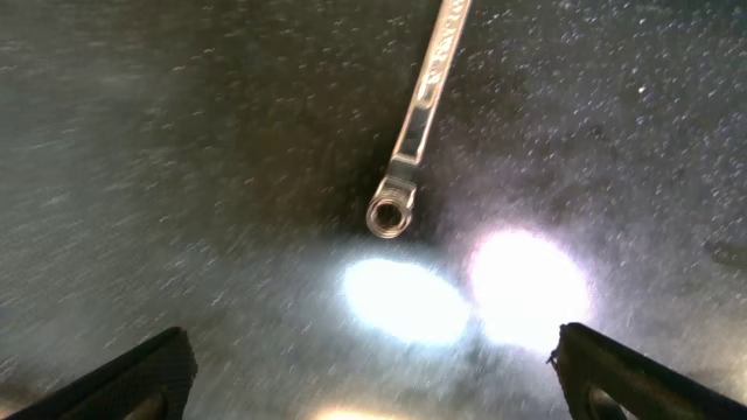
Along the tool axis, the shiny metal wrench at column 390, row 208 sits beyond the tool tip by 9.2 centimetres.
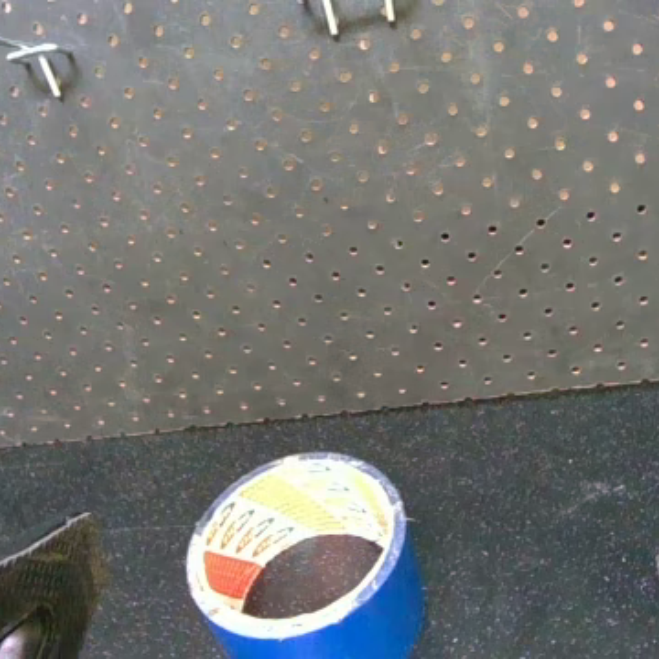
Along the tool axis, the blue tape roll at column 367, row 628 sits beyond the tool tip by 6.4 centimetres.
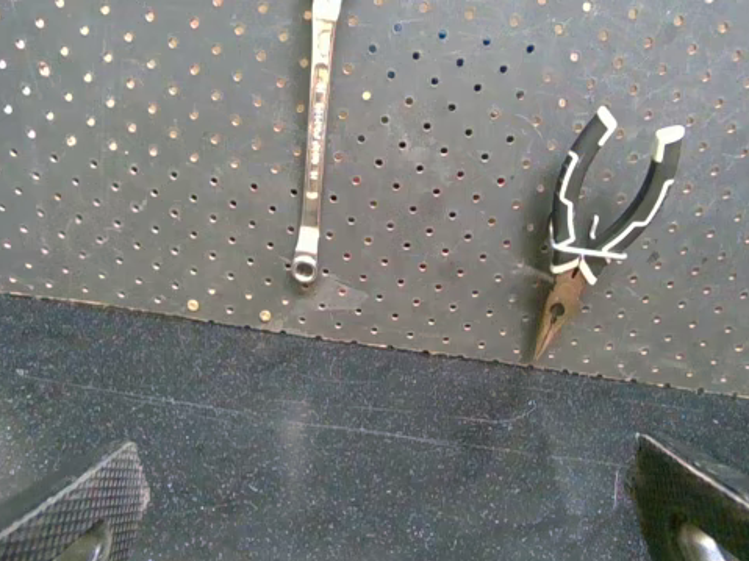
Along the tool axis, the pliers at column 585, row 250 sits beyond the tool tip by 21.5 centimetres.
